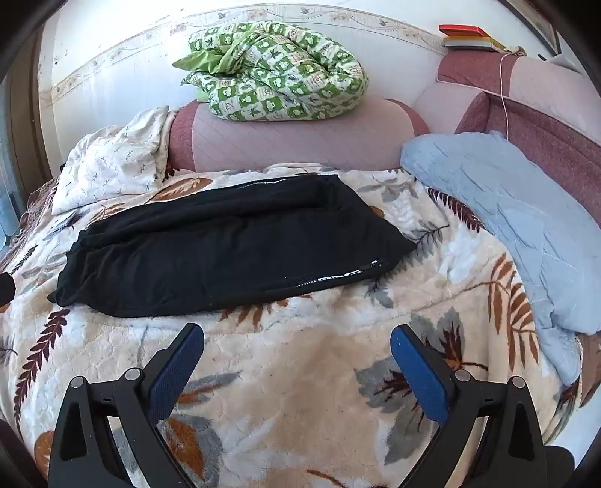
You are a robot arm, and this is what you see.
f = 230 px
**From the camera, how far is the spot at pixel [237, 383]? Tell me briefly.**
Its depth is about 6.3 in.

**Depth of the spot at pixel [330, 201] from the viewer? Tell me briefly.**
It's roughly 14.2 in from the lens.

**Estimate, in the real 3D scene, the distance from the spot at pixel [237, 383] to the spot at pixel [155, 161]. Tell me briefly.**
The distance is about 22.3 in.

